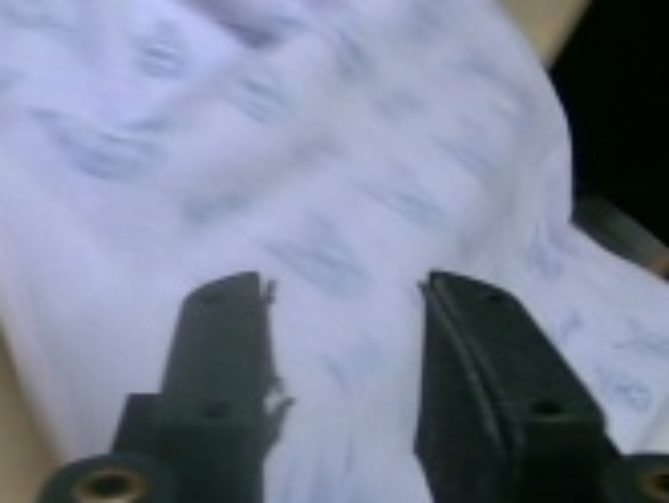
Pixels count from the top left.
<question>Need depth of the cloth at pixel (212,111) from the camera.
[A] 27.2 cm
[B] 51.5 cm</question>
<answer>[A]</answer>
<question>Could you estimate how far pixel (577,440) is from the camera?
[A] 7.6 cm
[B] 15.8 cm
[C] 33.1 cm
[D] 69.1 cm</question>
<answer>[A]</answer>
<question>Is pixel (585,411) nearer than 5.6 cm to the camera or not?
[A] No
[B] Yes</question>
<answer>[A]</answer>
